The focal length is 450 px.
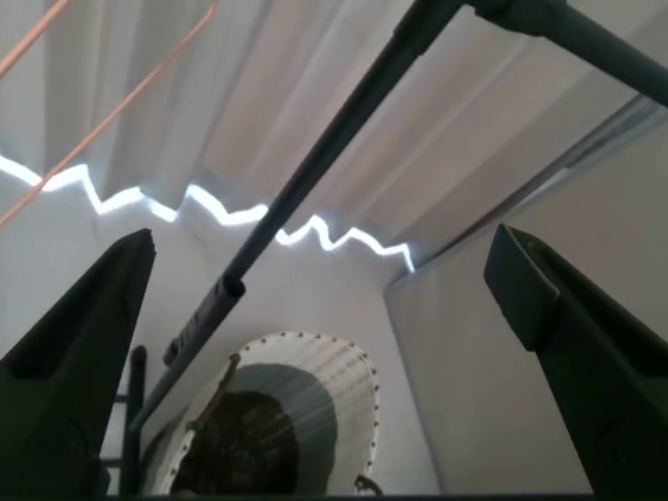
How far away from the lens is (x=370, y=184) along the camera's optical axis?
4.681 feet

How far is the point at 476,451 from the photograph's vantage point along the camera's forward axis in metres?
1.289

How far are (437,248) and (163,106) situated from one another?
1051 mm

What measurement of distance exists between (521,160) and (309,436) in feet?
3.141

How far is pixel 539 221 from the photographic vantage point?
126.2cm

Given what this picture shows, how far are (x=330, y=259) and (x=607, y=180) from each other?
844 mm

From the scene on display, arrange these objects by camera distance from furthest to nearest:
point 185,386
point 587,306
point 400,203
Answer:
point 400,203 → point 185,386 → point 587,306

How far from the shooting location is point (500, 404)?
1259 millimetres

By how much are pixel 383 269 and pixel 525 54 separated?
0.883 m

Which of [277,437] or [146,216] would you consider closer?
[277,437]

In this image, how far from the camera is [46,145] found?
1.078m

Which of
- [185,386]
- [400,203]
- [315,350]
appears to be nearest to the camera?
[315,350]

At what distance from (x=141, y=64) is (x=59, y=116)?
0.271 m

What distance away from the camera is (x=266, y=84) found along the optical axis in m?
1.057

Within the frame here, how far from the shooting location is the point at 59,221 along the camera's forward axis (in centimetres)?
113.8

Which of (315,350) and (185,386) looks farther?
(185,386)

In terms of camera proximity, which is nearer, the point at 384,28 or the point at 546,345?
the point at 546,345

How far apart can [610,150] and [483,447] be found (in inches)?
32.93

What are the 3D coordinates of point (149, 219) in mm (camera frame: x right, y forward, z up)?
(-555, 1297, 94)

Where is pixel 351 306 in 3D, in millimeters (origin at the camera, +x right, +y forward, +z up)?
(55, 1565, -194)

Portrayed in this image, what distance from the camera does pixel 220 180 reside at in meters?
1.329

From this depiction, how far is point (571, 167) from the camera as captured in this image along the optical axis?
1.266 meters

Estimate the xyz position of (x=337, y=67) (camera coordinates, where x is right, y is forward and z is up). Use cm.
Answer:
(0.5, 104.5, 42.5)
